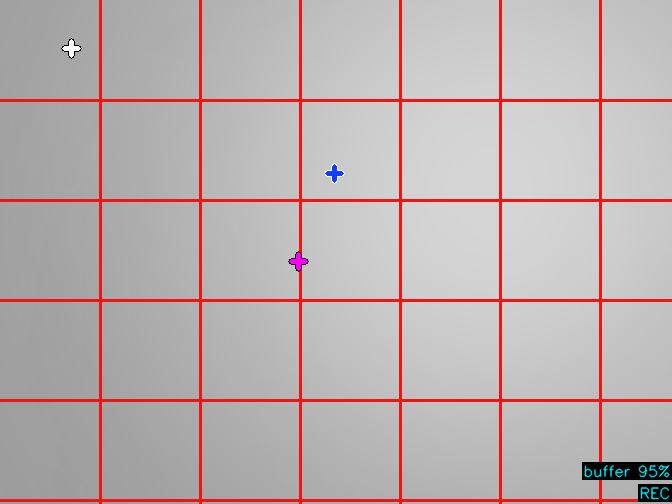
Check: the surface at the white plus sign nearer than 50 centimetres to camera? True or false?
true
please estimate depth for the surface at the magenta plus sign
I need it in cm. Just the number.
35.4
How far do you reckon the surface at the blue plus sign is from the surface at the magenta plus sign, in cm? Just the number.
3.0
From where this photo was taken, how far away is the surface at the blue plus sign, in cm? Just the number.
36.3
